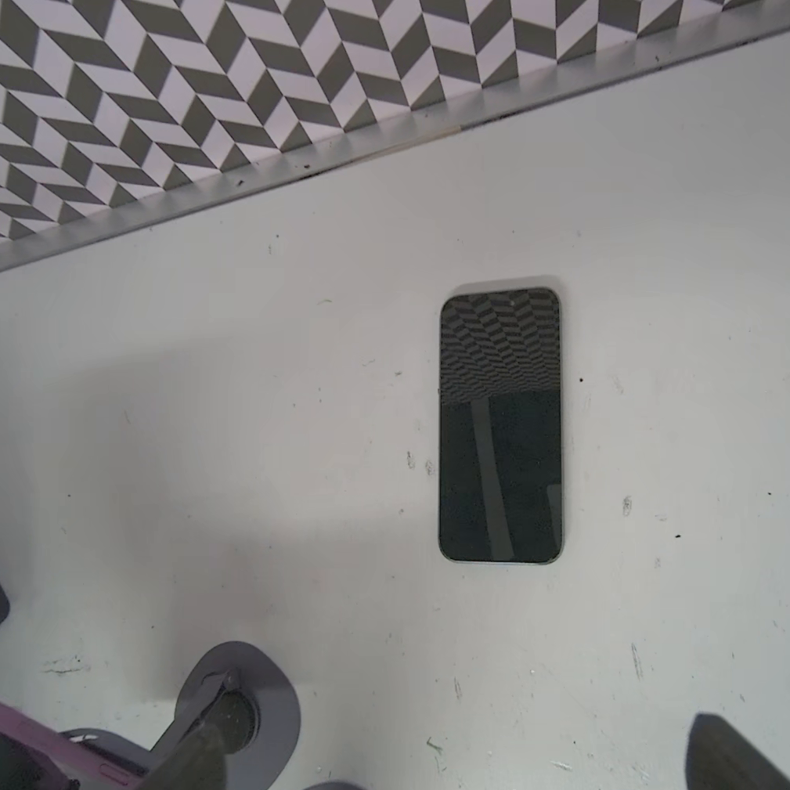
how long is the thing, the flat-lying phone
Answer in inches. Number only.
5.7

